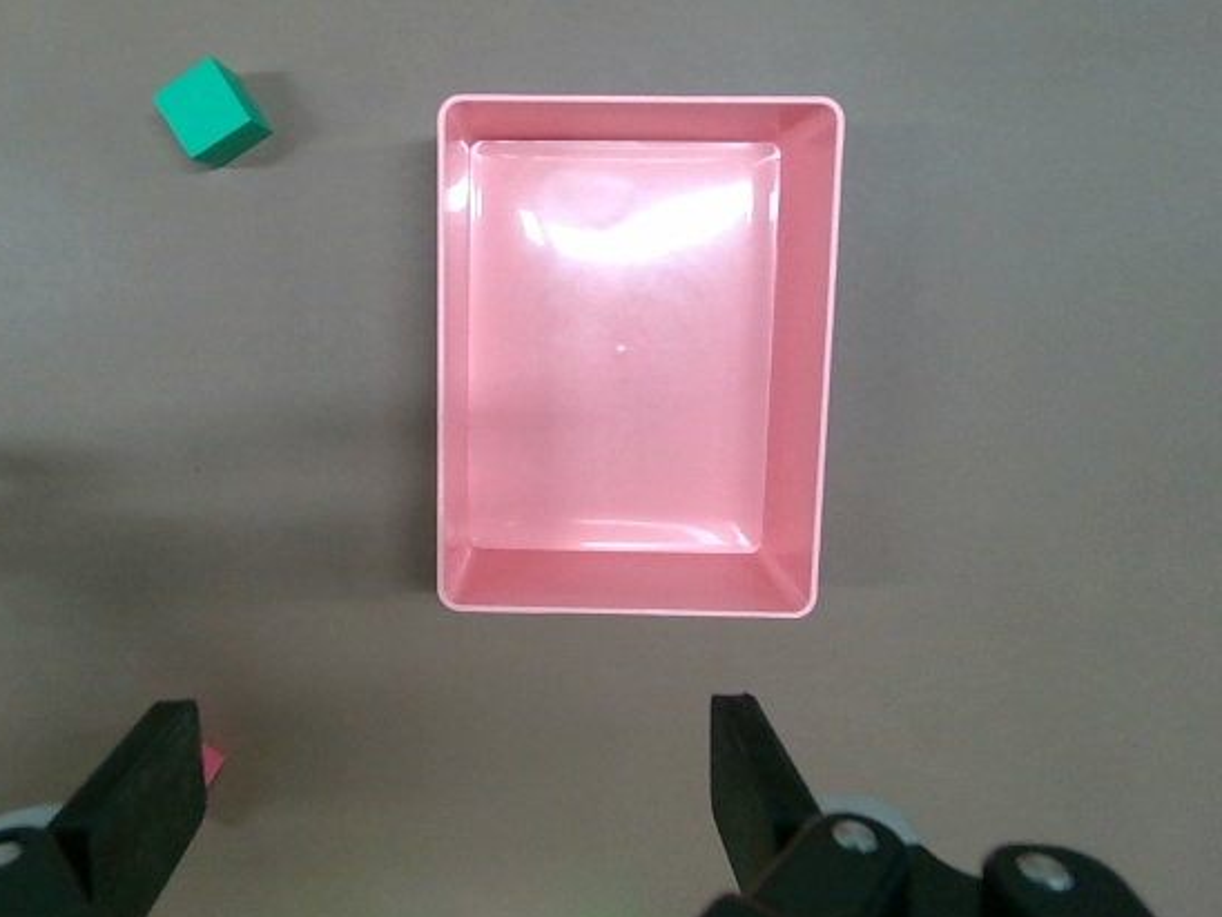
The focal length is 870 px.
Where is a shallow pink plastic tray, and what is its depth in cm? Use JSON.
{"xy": [638, 244], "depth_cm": 61.6}
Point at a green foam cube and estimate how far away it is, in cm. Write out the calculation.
Position in the image: (208, 110)
Edges: (176, 137), (246, 90)
Size in pixels = sqrt((246 - 176)^2 + (137 - 90)^2) = 84 px
Physical size: about 5.6 cm
Distance = focal length * physical size / size in pixels = 870 * 5.6 / 84 = 58.0 cm
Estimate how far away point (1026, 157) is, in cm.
59.8
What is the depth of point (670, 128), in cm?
57.1
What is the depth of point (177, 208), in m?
0.628
